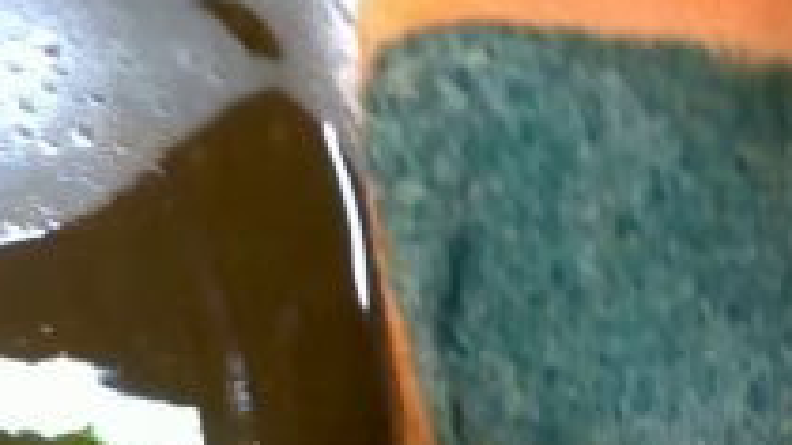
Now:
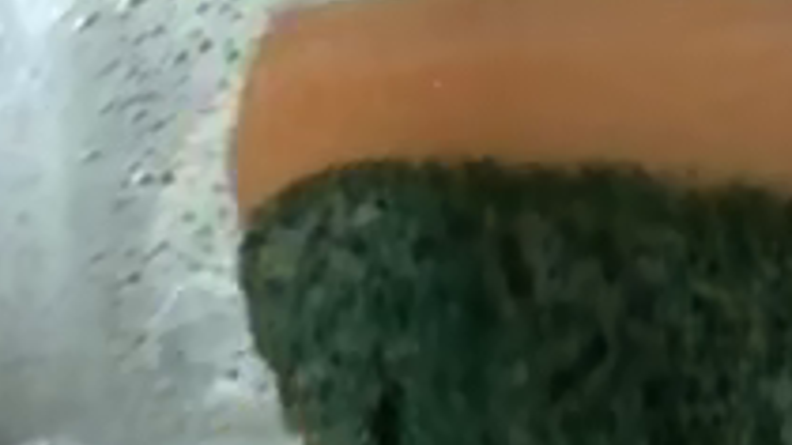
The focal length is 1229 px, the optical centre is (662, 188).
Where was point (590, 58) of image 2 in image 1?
moved
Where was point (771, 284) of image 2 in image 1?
moved
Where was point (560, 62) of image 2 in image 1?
moved
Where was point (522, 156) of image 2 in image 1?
moved
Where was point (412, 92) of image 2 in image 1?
moved
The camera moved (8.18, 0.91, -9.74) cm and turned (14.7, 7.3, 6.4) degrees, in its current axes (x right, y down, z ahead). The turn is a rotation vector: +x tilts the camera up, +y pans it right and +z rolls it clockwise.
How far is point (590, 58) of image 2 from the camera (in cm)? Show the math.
Match in image 1: it moved, so can't triangulate
Depth ≈ 7.3 cm
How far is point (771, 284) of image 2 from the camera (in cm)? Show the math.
Match in image 1: it moved, so can't triangulate
Depth ≈ 6.9 cm
